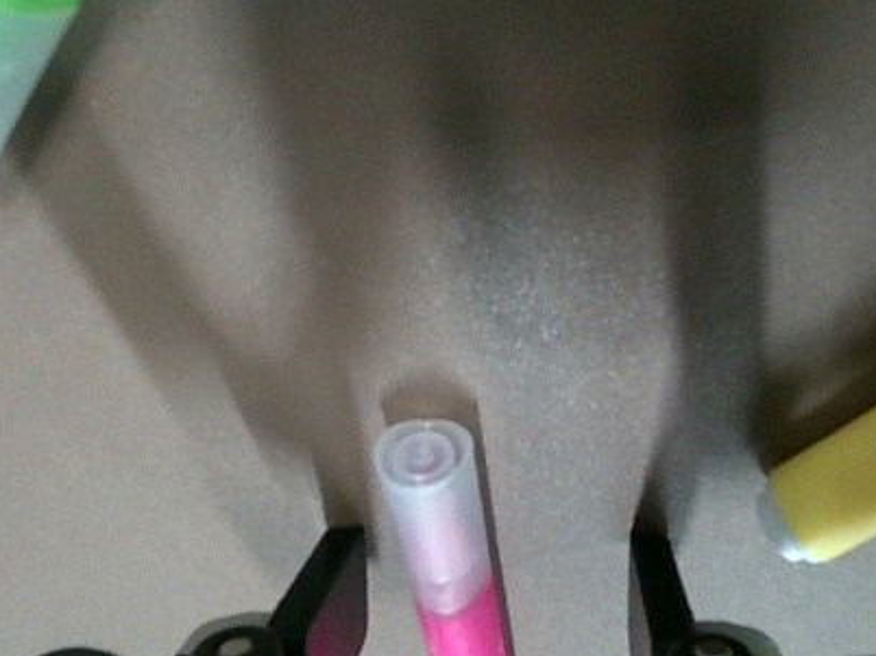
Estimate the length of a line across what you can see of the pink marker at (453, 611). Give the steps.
Real span ~ 1.4 cm
Endpoints: (419, 617), (497, 605)
Span in the image = sqrt((497 - 419)**2 + (617 - 605)**2) = 79 px
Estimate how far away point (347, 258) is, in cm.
11.7
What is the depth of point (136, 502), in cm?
15.5
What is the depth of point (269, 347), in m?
0.13
